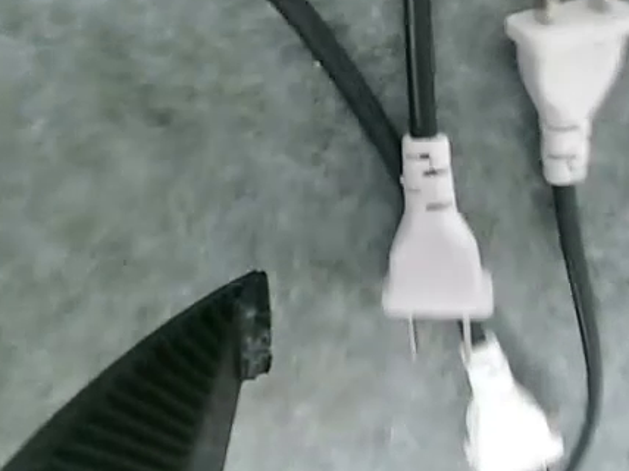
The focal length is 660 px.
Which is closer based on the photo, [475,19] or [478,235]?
[475,19]

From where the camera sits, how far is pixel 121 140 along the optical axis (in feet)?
0.424

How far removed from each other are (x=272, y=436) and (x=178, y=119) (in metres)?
0.083

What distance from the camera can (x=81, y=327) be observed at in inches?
5.68

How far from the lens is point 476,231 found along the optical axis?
0.153 metres

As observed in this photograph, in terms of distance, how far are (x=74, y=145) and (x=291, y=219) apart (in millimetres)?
46

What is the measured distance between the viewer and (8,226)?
0.132 meters

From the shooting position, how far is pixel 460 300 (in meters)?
0.144

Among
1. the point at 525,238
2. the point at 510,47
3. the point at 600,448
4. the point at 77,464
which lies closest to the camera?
the point at 77,464

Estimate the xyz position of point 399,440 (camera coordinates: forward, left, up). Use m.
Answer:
(0.175, -0.022, -0.053)

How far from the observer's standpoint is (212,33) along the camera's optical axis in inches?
4.87

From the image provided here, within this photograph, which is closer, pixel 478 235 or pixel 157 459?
pixel 157 459

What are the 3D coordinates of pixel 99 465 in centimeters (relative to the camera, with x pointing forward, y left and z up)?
(8.6, 2.7, -2.9)

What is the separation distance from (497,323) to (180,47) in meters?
0.100

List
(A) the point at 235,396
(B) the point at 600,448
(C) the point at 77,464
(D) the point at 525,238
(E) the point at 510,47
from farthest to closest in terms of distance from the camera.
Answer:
(B) the point at 600,448 > (D) the point at 525,238 > (E) the point at 510,47 > (A) the point at 235,396 > (C) the point at 77,464

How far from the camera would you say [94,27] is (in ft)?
0.393

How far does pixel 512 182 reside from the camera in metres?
0.149

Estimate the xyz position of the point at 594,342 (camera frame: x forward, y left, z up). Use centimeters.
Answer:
(17.3, -7.2, -2.8)

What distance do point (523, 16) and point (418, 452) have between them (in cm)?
11.2

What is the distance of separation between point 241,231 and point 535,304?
0.249ft

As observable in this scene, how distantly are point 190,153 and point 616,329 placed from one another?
0.118 metres

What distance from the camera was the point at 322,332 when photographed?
0.156 m

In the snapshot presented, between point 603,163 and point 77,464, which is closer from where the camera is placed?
point 77,464
